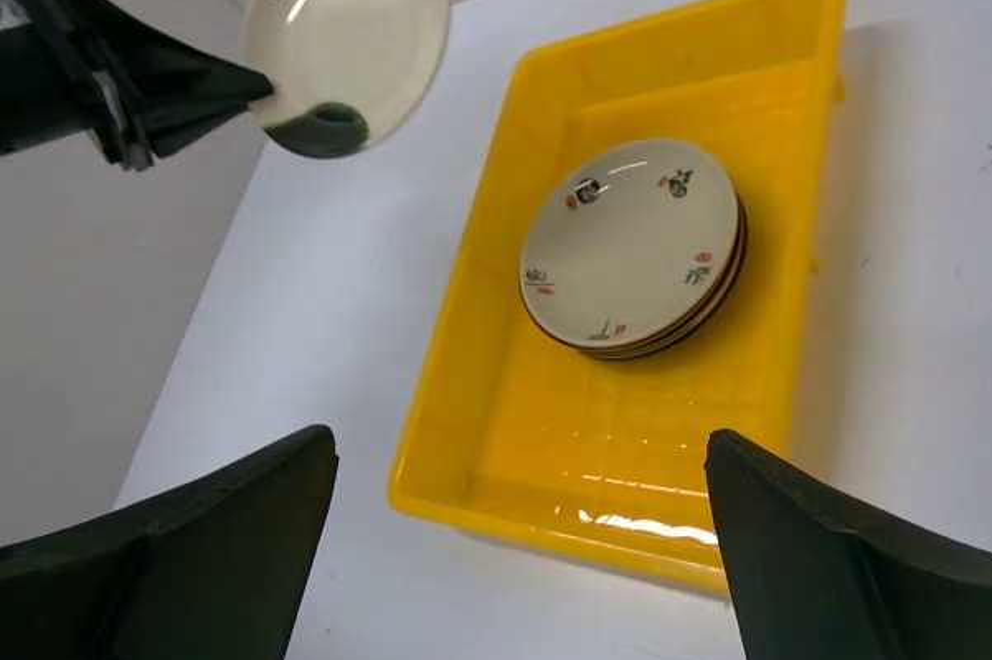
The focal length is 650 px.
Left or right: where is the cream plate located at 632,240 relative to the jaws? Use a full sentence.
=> For alignment with the cream plate located at 632,240, the direction of travel is right.
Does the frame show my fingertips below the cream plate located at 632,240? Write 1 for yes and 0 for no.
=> 1.
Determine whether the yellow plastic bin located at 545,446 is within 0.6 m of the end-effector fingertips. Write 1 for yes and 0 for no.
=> 1
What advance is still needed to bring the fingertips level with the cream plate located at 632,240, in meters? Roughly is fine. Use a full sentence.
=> Along the gripper's pointing direction, the cream plate located at 632,240 lies ahead of the fingertips by 0.26 m.
